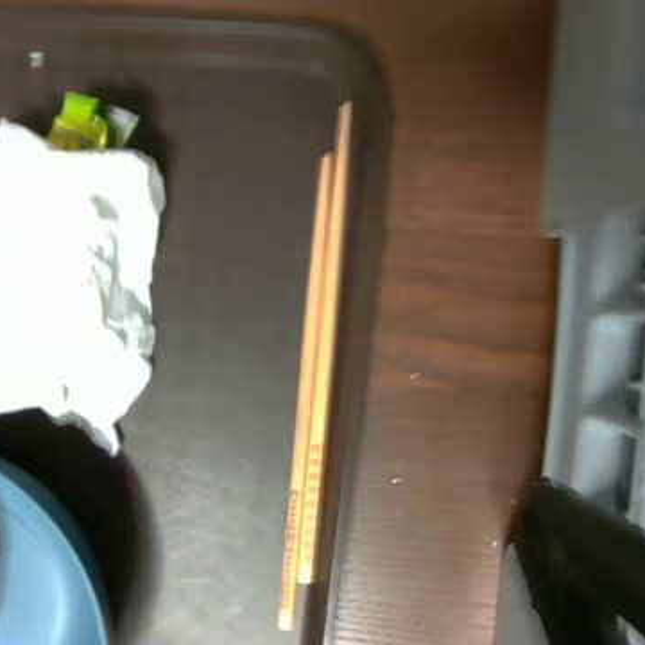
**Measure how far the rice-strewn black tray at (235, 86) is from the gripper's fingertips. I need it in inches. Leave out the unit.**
10.0

